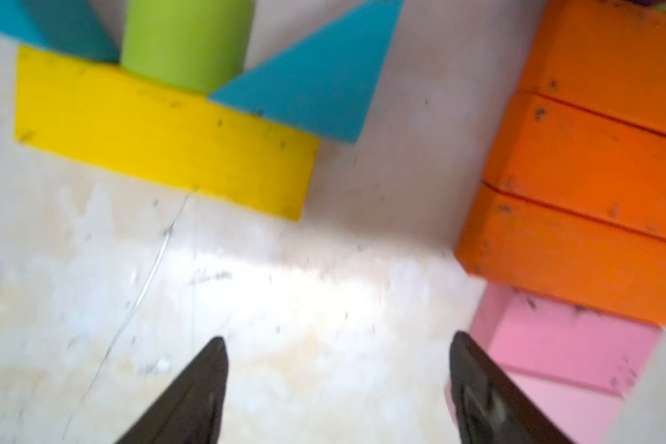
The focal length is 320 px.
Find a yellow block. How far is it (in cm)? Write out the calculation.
Position in the image: (97, 115)
Opposite edges: (16, 90), (310, 174)
Size in the image = √((310 - 16)² + (174 - 90)²) = 306 px
Physical size ≈ 8.8 cm
Distance = focal length · physical size / size in the image = 320 · 8.8 / 306 = 9.2 cm
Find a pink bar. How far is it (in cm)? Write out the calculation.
Position in the image: (551, 339)
Opposite edges: (553, 380), (572, 305)
Size in the image = √((572 - 553)² + (380 - 305)²) = 77 px
Physical size ≈ 2.9 cm
Distance = focal length · physical size / size in the image = 320 · 2.9 / 77 = 12.1 cm
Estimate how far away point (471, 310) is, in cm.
12.8
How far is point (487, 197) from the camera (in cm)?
10.8
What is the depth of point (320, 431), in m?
0.141
